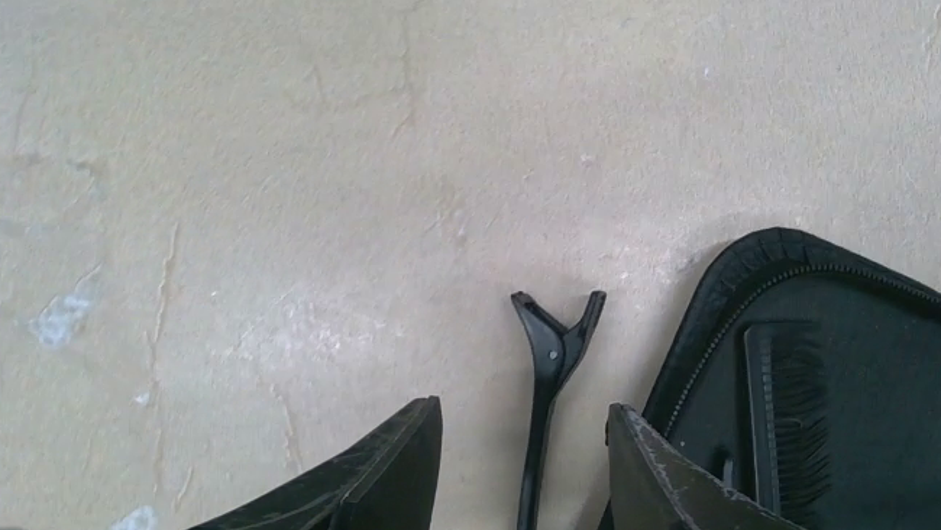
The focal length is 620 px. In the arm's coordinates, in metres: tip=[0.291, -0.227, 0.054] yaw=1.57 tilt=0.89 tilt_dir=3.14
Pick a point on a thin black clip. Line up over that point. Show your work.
Thin black clip: pixel (556, 343)
Going straight down, the gripper lands at: (527, 400)
Error right in the picture ~ 0.008 m
Error up in the picture ~ 0.017 m
Picture right, in the arm's axes = (cos(yaw), sin(yaw)) = (cos(1.57), sin(1.57)) = (0.001, 1.000)
Picture up, in the arm's axes = (-sin(yaw), cos(yaw)) = (-1.000, 0.001)
Move = error right * picture right + error up * picture up = 0.008 * (0.001, 1.000) + 0.017 * (-1.000, 0.001) = (-0.017, 0.008) m
Goal = tip + move = (0.291, -0.227) + (-0.017, 0.008) = (0.274, -0.219) m
Length of the move = sqrt((-0.017)**2 + 0.008**2) = 0.019 m
Lined up to begin with (within 0.02 m)? 0.019 < 0.02, so yes
